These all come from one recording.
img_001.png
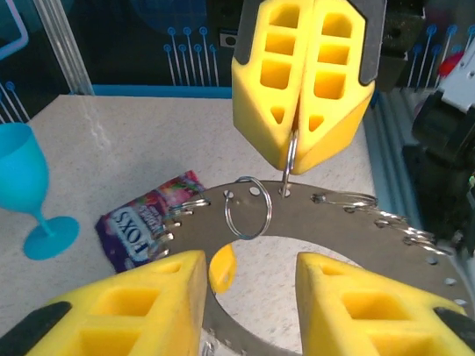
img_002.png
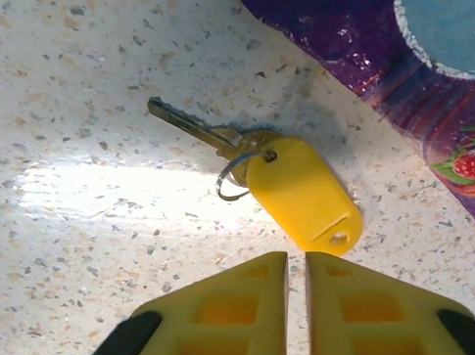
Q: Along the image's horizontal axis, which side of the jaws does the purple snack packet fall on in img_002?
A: right
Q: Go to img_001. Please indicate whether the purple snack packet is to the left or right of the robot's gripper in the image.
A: left
